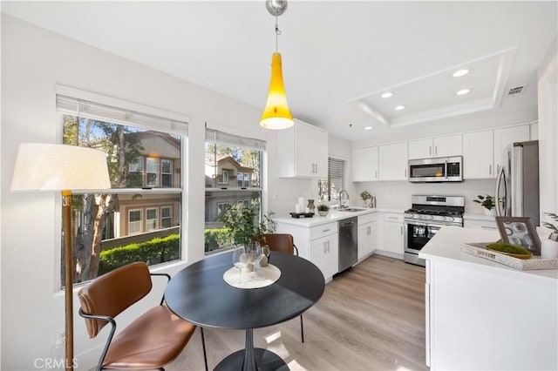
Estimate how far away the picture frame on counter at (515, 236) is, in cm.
125.7
